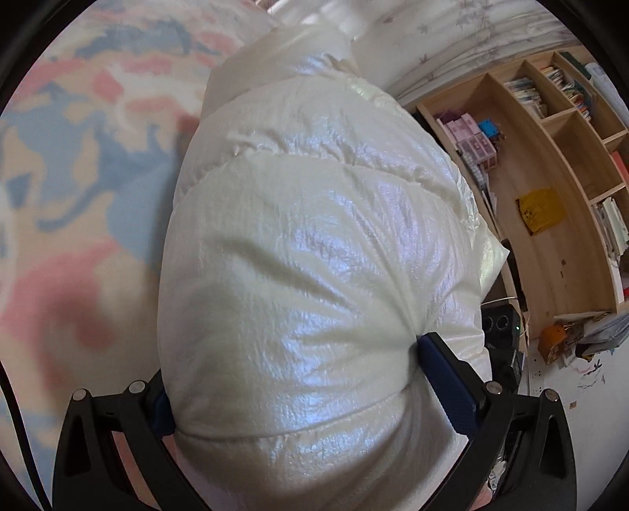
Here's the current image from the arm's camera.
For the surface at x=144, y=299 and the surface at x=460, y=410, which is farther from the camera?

The surface at x=144, y=299 is deeper.

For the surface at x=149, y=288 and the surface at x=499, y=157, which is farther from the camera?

The surface at x=499, y=157 is deeper.

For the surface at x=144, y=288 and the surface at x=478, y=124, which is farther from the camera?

The surface at x=478, y=124 is deeper.

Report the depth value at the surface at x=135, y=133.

Roughly 15.7cm.

